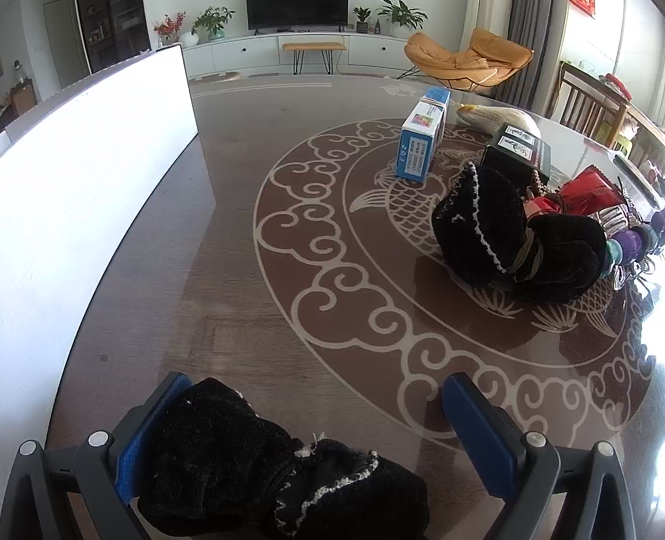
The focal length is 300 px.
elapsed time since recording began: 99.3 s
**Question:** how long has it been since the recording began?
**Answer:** it's been 99.3 seconds since the recording began.

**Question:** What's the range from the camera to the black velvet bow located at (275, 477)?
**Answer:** 7 centimeters

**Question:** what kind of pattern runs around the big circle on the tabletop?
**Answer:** pale swirling scrolls

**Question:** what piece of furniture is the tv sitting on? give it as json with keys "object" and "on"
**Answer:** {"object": "tv", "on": "white cabinet"}

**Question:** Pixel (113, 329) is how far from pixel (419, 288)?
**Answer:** 16 centimeters

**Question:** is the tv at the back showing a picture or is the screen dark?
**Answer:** screen is dark

